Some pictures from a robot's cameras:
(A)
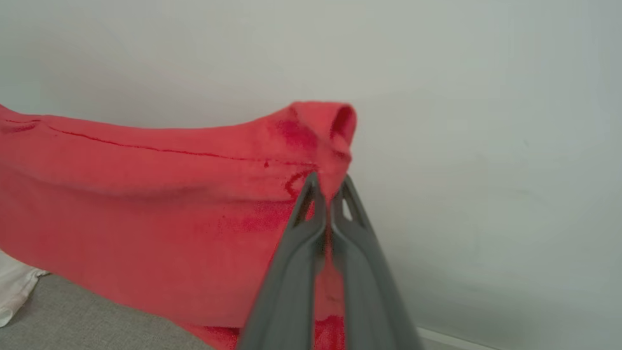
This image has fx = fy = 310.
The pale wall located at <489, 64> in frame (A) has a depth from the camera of 21.0 cm.
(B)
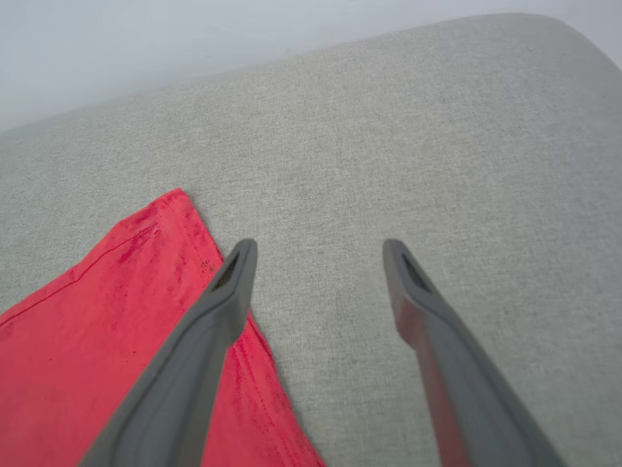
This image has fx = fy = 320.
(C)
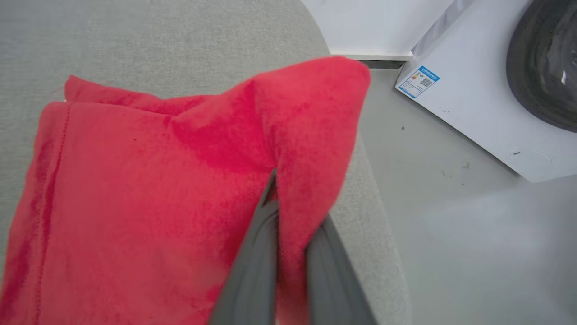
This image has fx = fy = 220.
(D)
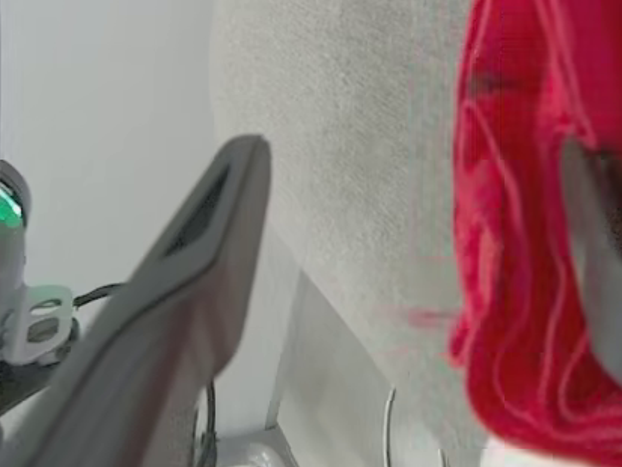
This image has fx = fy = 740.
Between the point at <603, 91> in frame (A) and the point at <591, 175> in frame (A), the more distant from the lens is the point at <591, 175> in frame (A).
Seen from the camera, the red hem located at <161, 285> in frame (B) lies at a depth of 22.3 cm.
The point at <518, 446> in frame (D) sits 13.0 cm from the camera.
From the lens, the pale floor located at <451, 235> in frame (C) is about 55.9 cm away.
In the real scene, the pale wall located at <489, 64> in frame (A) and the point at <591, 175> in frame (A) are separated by 14.0 cm, point to point.
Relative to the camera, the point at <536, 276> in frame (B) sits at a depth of 18.4 cm.
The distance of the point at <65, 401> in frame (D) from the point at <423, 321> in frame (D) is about 18.6 cm.
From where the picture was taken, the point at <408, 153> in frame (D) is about 24.9 cm away.
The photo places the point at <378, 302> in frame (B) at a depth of 19.3 cm.
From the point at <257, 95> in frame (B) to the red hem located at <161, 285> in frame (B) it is 21.1 cm.
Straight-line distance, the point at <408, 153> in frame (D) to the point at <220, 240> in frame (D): 16.9 cm.
